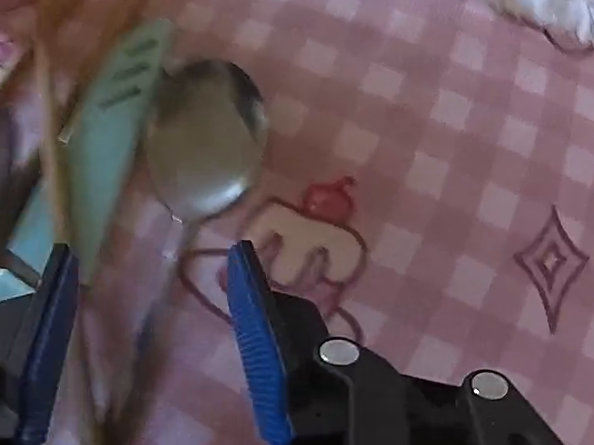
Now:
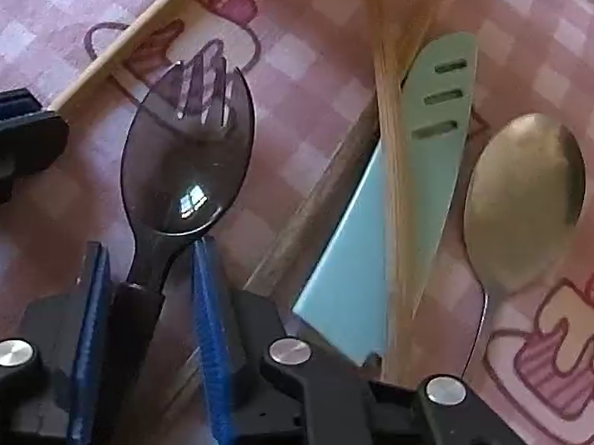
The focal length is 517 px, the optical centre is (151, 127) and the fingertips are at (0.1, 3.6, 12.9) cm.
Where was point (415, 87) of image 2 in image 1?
[107, 73]
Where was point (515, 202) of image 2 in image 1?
[197, 139]
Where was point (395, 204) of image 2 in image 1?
[52, 168]
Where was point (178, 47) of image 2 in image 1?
out of view
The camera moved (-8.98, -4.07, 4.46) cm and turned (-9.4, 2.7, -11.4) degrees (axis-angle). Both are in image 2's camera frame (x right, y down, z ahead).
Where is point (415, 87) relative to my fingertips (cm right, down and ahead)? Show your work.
Match in image 1: (107, 73)
Lens distortion: too large to triangulate
Depth by eye ~ 13.0 cm
Right of the camera ~ 7.3 cm
Down from the camera ~ -1.1 cm
From the fingertips = (right, down, depth) - fingertips = (7.3, -1.1, 13.0) - (0.1, 3.6, 12.9) = (7.2, -4.7, 0.1) cm
Between the fingers? no
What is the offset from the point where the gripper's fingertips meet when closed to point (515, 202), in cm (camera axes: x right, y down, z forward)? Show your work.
Match in image 1: (197, 139)
Lens distortion: too large to triangulate
Depth by eye ~ 10.9 cm
Right of the camera ~ 9.5 cm
Down from the camera ~ 2.0 cm
From the fingertips = (right, down, depth) - fingertips = (9.5, 2.0, 10.9) - (0.1, 3.6, 12.9) = (9.4, -1.6, -2.0) cm
Between the fingers? no
